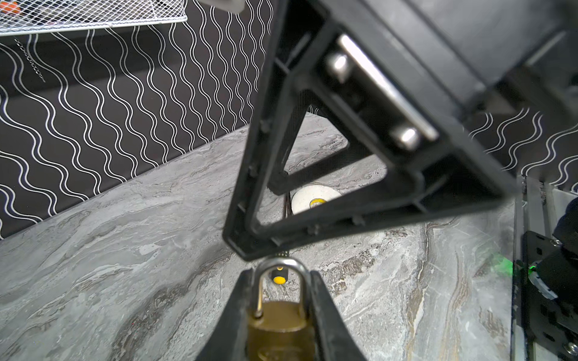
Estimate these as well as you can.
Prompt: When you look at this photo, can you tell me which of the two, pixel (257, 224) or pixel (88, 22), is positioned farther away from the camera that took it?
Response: pixel (88, 22)

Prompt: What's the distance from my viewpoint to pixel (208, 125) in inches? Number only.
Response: 25.4

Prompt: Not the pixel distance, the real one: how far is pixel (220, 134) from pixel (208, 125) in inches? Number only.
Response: 2.2

